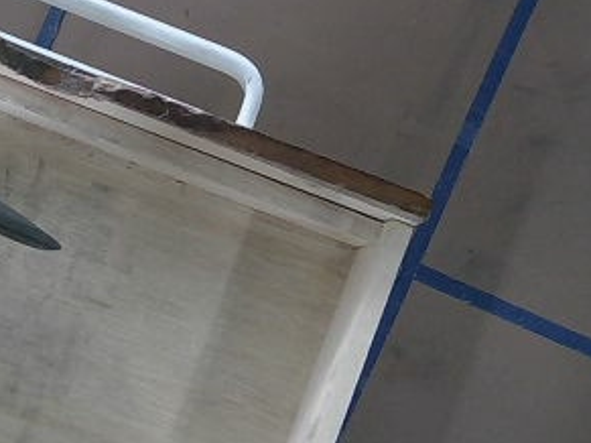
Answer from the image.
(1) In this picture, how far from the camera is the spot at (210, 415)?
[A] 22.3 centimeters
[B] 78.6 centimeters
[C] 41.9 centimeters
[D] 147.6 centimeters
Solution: C
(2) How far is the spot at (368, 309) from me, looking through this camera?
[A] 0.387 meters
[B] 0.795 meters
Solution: A
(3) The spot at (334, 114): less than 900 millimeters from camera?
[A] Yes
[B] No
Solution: A
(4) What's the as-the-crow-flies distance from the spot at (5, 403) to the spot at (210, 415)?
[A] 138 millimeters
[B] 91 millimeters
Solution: B
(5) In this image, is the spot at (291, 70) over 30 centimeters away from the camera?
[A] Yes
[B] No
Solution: A
